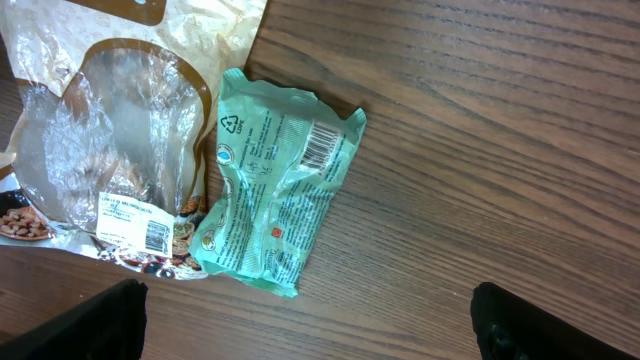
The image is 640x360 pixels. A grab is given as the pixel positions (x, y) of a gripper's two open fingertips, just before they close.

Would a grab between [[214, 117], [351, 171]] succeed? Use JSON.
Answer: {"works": false, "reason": "blocked"}

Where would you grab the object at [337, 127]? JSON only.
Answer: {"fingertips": [[215, 169], [343, 219]]}

